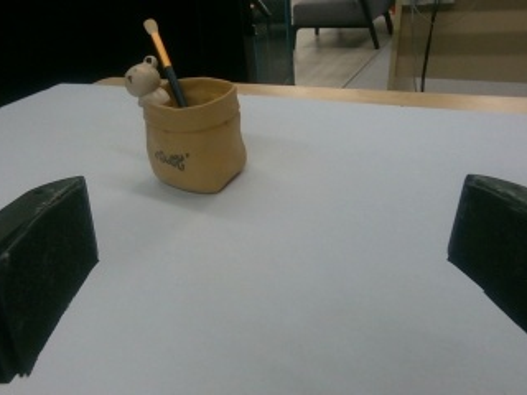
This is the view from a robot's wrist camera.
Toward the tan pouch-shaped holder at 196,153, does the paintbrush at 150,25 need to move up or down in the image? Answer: Down.
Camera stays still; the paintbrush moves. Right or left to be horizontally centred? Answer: Right.
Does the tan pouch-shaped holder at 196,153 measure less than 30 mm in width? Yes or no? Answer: No.
